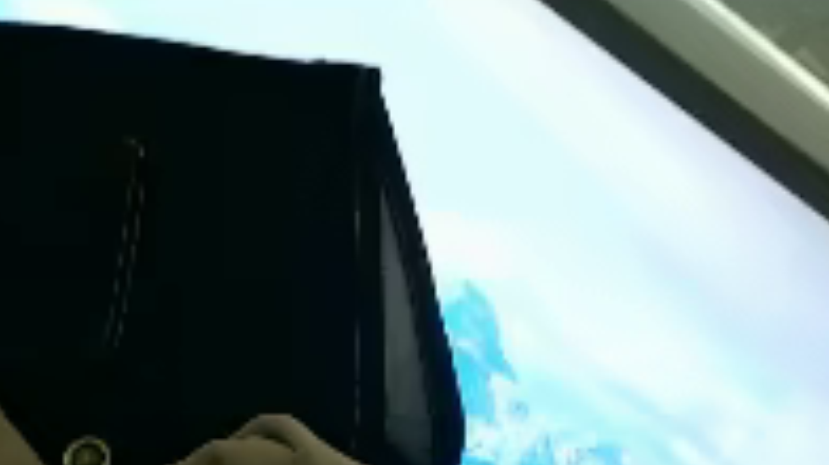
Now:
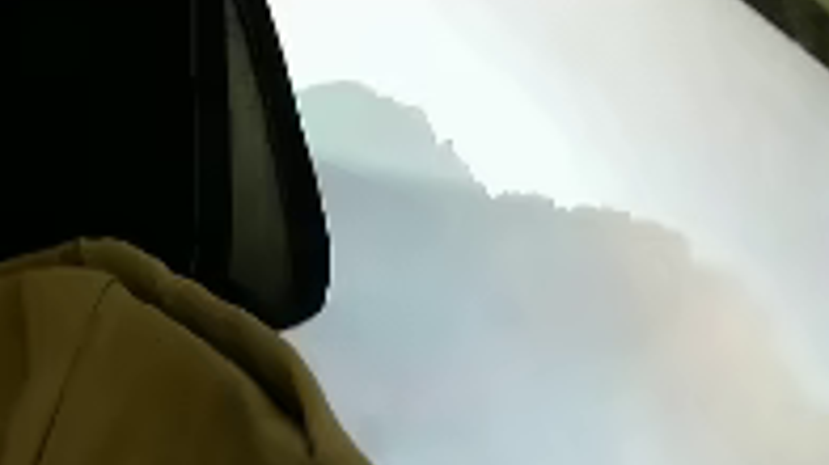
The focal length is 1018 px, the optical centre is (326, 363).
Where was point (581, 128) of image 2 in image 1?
[682, 329]
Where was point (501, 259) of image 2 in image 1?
[610, 440]
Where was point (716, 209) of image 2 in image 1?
[806, 405]
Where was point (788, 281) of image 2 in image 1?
out of view
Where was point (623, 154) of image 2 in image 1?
[720, 352]
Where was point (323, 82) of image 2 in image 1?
[459, 281]
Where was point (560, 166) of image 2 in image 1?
[663, 361]
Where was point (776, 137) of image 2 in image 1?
out of view
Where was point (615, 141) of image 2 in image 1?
[712, 341]
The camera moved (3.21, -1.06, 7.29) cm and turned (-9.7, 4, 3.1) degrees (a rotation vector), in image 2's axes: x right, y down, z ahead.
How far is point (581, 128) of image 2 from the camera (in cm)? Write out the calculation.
Match in image 1: (682, 329)
Lens distortion: small
Corrected for the turn = (682, 329) rotated by (9.7, -4, -3.1) degrees = (604, 139)
Disparity in x = 604 - 581 = 23 px
Pixels from centre = 604 - 326 = 278 px
Depth = (focal length * move right - pixels from centre * move ahead) / disparity = (1018 * 3.21 - 278 * 7.29) / 23 = (3267.78 - 2026.62) / 23 = 1241.16 / 23 = 54.0 cm
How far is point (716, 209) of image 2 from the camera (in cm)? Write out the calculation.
Match in image 1: (806, 405)
Lens distortion: small
Corrected for the turn = (806, 405) rotated by (9.7, -4, -3.1) degrees = (723, 210)
Disparity in x = 723 - 716 = 7 px, too small to triangulate
Estimated depth ~ 56.7 cm
